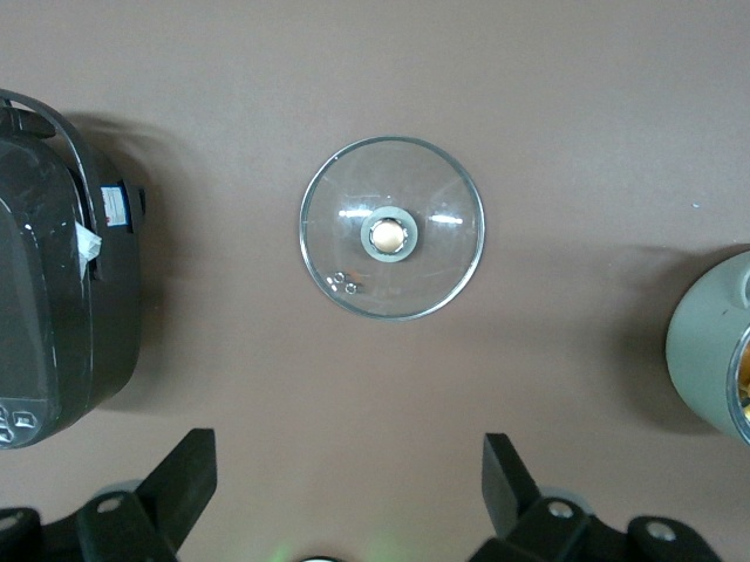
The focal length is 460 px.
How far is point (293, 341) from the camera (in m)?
0.63
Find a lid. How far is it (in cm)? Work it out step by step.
Location: (391, 219)
Opposite edges: (300, 228), (483, 228)
Apparent size = 483 - 300 = 183 px
True size ≈ 23.9 cm
Depth = focal length · true size / apparent size = 460 · 23.9 / 183 = 60.1 cm
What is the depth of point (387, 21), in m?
0.55
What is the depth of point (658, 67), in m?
0.54
